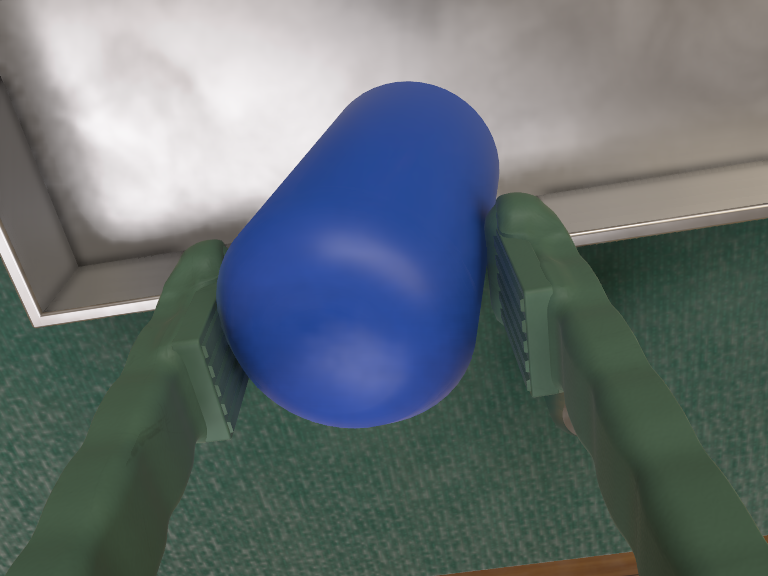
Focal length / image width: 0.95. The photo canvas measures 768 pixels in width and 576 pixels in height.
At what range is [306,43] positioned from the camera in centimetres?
33.6

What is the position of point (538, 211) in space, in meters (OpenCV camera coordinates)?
(0.034, -0.017, 0.160)

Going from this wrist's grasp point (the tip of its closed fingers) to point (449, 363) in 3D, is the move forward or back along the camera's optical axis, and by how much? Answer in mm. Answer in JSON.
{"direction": "back", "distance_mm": 35}

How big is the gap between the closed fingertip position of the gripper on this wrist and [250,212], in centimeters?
21.2

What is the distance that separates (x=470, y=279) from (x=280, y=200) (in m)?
0.040

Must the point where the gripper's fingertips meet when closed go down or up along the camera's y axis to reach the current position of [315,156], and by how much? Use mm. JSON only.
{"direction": "up", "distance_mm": 28}

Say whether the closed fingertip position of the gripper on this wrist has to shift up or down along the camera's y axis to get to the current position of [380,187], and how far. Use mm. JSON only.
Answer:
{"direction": "up", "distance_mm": 18}

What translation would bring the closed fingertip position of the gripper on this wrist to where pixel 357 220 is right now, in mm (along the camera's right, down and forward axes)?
(-1, -11, -44)

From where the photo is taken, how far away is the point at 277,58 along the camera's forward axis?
0.339m

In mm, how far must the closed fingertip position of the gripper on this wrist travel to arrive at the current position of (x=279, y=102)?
198

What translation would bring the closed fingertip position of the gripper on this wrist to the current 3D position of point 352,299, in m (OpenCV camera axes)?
(-0.002, 0.003, -0.046)

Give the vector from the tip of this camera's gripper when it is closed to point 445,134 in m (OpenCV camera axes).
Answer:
(0.019, -0.036, 0.003)

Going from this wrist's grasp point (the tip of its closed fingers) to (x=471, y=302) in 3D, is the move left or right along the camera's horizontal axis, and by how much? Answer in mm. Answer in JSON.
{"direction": "right", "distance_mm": 20}

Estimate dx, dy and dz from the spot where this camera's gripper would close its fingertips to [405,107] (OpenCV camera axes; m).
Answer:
(0.009, -0.045, 0.010)

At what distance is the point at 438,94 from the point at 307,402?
101 millimetres

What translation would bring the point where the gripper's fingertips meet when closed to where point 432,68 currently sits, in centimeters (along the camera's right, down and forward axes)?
(2.6, -10.1, 16.5)

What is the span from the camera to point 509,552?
0.505 metres

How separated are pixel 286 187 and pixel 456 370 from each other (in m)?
0.051

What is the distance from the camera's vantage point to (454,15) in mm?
331

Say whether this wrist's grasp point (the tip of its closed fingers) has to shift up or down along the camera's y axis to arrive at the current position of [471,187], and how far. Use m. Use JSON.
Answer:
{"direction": "up", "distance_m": 0.022}
